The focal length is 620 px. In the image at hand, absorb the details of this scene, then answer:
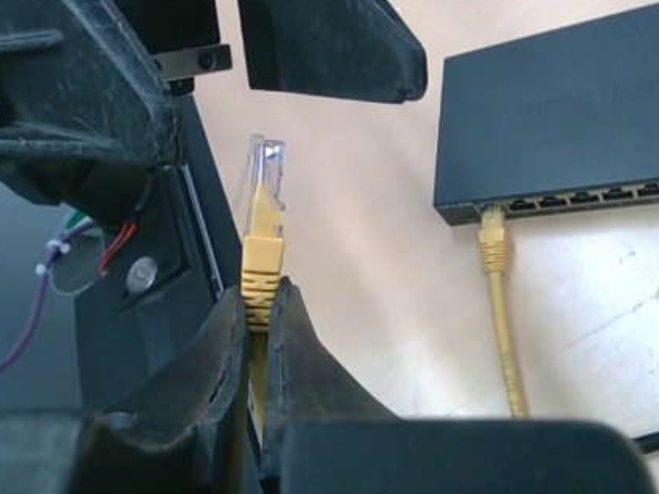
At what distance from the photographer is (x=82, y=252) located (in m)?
0.518

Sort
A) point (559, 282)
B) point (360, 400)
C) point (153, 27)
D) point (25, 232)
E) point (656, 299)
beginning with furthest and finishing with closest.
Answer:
point (25, 232)
point (559, 282)
point (656, 299)
point (153, 27)
point (360, 400)

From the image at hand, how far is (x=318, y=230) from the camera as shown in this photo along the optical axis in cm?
39.5

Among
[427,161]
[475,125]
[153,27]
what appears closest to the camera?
[153,27]

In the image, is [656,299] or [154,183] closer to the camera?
[656,299]

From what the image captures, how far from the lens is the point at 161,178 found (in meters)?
0.486

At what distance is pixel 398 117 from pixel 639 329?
0.191 m

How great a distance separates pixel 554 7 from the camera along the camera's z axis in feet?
1.220

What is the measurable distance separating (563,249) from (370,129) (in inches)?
6.00

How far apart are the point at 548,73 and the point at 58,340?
40.3cm

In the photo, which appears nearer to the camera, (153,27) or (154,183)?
(153,27)

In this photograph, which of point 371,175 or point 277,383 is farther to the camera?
point 371,175

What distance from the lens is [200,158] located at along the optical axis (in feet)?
1.600

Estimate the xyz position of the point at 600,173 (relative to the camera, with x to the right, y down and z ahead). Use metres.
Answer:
(0.123, -0.034, 0.290)

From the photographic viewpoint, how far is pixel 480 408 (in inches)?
11.78

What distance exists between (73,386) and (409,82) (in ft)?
1.313

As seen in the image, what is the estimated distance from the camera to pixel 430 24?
41.9 centimetres

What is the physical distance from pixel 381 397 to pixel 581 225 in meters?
0.131

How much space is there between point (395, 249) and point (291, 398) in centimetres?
28.2

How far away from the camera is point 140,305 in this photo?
44.7 cm

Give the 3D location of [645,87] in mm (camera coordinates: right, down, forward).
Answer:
(147, -75, 295)

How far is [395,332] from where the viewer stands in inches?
13.31

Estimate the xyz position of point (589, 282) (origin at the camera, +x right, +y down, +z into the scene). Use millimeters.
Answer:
(120, 16, 298)
